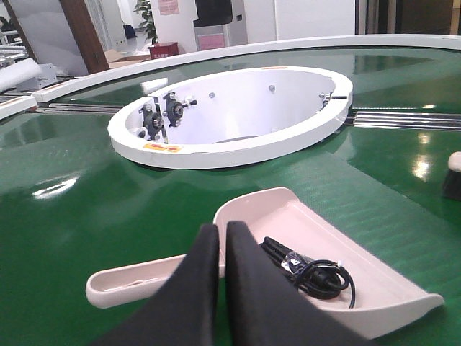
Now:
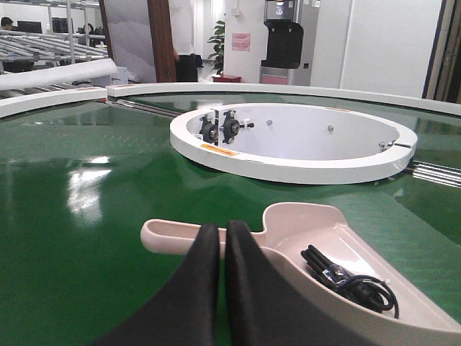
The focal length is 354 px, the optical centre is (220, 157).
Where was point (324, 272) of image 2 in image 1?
[282, 264]
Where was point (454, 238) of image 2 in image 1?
[398, 188]
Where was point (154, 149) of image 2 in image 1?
[97, 158]
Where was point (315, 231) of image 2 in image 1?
[270, 215]
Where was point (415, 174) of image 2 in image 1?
[355, 122]
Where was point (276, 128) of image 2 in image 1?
[220, 99]
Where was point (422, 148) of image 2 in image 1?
[359, 92]
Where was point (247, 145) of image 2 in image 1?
[195, 123]
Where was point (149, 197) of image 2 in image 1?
[100, 219]
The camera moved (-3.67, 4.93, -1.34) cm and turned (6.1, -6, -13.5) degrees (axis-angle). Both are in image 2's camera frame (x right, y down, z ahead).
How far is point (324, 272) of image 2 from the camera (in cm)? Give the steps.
In image 1: (282, 264)
Lens distortion: small
With the camera's turn undone = (282, 264) rotated by (-6.1, 6, 13.5) degrees = (291, 326)
Parallax in y = 326 − 272 = 54 px
Pixels from centre = 326 − 157 = 169 px
Depth = (focal length × move down − pixels from centre × move ahead) ÷ parallax = (354 × 4.93 − 169 × (-1.34)) ÷ 54 = (1745.22 − (-226.46)) ÷ 54 = 1971.68 ÷ 54 = 36.5 cm
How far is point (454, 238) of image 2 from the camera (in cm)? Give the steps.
In image 1: (398, 188)
Lens distortion: small
With the camera's turn undone = (398, 188) rotated by (-6.1, 6, 13.5) degrees = (433, 278)
Parallax in y = 278 − 238 = 40 px
Pixels from centre = 278 − 157 = 121 px
Depth = (focal length × move down − pixels from centre × move ahead) ÷ parallax = (354 × 4.93 − 121 × (-1.34)) ÷ 40 = (1745.22 − (-162.14)) ÷ 40 = 1907.36 ÷ 40 = 47.7 cm
